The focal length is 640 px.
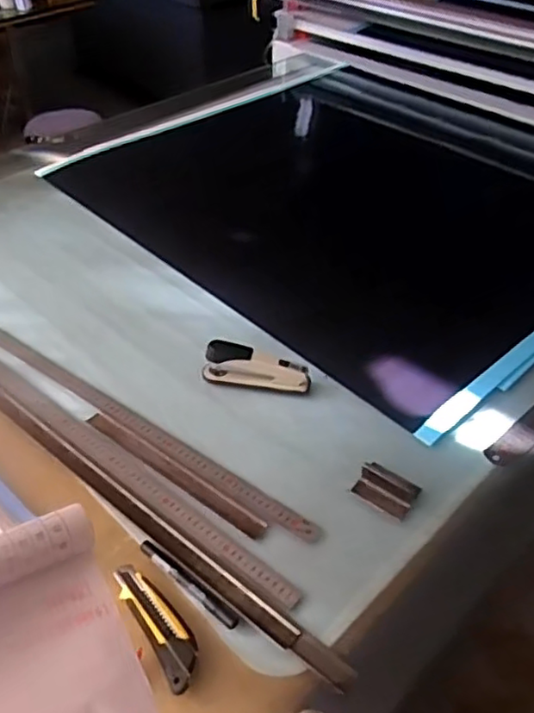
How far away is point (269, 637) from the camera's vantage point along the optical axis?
628 millimetres

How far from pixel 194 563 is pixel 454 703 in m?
0.873

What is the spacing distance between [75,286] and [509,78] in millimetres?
1434

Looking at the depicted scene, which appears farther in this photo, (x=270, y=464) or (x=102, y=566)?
(x=270, y=464)

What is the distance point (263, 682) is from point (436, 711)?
0.835m

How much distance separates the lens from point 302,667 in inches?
23.91

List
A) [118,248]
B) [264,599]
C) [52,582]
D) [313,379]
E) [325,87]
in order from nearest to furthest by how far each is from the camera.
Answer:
1. [52,582]
2. [264,599]
3. [313,379]
4. [118,248]
5. [325,87]

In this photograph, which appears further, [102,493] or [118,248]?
[118,248]

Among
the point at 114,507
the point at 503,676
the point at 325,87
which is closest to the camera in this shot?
the point at 114,507

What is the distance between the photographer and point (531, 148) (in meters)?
1.779

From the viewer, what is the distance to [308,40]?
1.841m

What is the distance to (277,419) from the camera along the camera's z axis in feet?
2.743

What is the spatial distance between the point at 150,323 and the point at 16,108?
1949mm

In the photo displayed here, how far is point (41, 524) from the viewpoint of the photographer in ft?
0.772

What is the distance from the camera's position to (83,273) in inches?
42.10

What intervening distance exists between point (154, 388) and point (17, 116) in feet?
6.717

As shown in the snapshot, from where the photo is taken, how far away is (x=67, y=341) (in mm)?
949

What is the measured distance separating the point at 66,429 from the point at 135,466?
0.112 metres

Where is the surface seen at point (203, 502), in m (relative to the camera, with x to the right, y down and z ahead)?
(-0.076, 0.174, 0.753)

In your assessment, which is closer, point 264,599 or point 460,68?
point 264,599

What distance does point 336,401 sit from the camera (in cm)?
87.4

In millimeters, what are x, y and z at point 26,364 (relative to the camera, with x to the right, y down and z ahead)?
(-346, 11, 909)

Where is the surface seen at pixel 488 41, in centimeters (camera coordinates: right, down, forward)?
(62.1, -88.0, 181.3)
